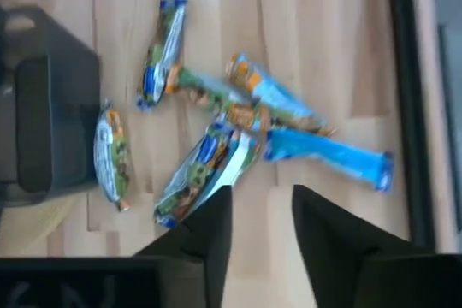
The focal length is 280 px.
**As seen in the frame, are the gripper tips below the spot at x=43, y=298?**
no

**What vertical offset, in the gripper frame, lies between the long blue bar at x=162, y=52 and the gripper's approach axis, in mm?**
up by 50 mm

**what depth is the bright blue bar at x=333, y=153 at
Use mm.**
268 mm

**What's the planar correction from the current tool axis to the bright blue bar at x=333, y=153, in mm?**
right by 78 mm; down by 40 mm

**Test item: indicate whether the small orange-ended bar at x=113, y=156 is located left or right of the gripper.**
left

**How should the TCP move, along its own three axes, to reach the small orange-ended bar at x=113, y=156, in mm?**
left by 156 mm; down by 60 mm; forward by 198 mm

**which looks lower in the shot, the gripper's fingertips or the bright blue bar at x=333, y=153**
the gripper's fingertips

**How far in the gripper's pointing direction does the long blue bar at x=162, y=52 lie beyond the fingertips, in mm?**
234 mm

